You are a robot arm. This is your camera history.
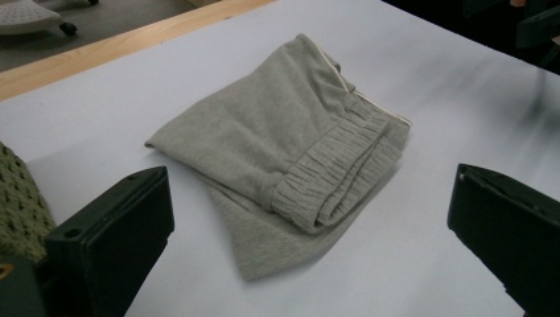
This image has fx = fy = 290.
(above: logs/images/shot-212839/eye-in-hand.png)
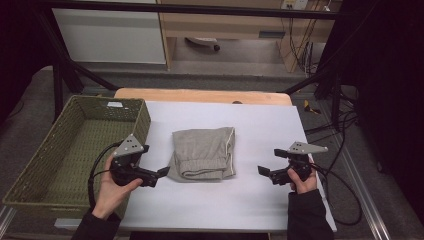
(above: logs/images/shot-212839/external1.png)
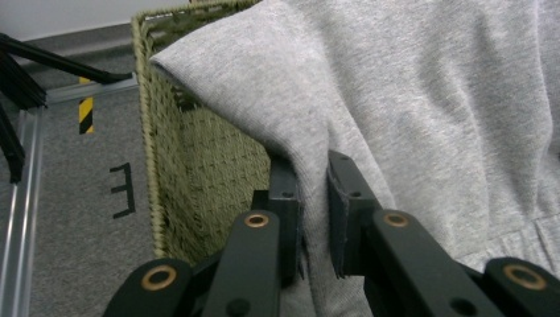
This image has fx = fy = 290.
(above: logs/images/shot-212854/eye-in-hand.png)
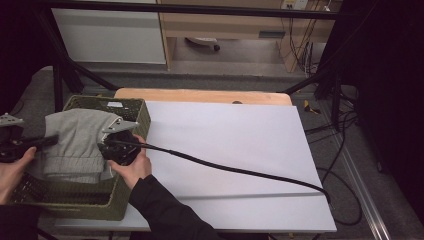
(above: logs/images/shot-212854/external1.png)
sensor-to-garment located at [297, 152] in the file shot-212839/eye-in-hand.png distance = 10.4 inches.
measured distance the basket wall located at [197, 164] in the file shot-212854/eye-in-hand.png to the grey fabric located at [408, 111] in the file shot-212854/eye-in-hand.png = 8.7 inches.
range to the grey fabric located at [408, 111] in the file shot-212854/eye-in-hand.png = 5.3 inches.
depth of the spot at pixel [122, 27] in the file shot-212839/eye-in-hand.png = 60.3 inches.
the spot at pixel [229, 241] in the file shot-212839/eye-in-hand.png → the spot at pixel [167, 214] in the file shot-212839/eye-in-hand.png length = 6.5 inches.
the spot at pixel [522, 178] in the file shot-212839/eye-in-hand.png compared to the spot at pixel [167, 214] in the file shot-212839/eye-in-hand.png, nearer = The spot at pixel [167, 214] in the file shot-212839/eye-in-hand.png.
